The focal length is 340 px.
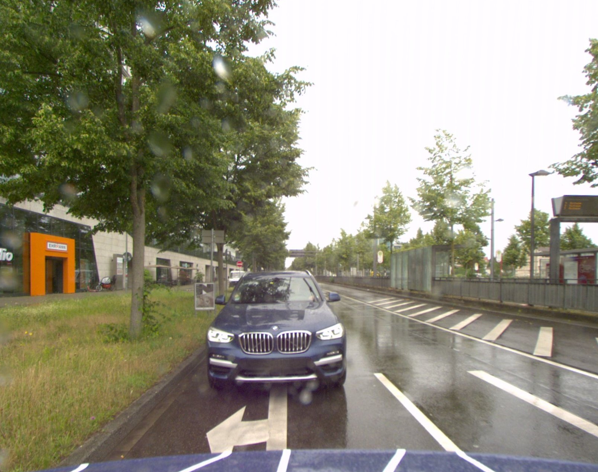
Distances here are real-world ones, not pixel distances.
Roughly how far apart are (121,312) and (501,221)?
33.9 m

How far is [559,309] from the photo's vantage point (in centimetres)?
1012

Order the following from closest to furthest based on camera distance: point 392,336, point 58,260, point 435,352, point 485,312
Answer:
1. point 435,352
2. point 392,336
3. point 485,312
4. point 58,260

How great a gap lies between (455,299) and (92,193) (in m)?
15.2

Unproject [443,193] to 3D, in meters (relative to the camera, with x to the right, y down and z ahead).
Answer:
(6.90, -1.98, 17.01)

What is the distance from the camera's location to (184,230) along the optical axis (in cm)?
1648

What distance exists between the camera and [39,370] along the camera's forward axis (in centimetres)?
456

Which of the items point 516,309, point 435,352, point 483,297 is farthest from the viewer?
point 483,297

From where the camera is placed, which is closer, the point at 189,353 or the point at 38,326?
the point at 189,353

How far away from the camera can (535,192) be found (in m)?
11.7

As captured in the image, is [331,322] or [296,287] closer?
[331,322]

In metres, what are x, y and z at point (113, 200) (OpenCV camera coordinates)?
(-3.70, -0.67, 6.74)

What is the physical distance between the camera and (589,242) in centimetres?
3708

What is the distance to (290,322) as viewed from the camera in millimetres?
4528

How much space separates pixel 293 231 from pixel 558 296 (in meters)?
27.7

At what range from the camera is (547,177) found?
11.8 metres

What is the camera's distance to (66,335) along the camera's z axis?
7603mm

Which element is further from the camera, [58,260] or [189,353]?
[58,260]

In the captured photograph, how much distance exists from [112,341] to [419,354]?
6582 millimetres

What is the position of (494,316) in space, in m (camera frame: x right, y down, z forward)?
(6.88, 2.87, 11.91)

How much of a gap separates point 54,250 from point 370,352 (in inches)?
942

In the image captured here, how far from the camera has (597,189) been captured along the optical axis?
9528 millimetres

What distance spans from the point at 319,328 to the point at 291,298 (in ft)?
6.55
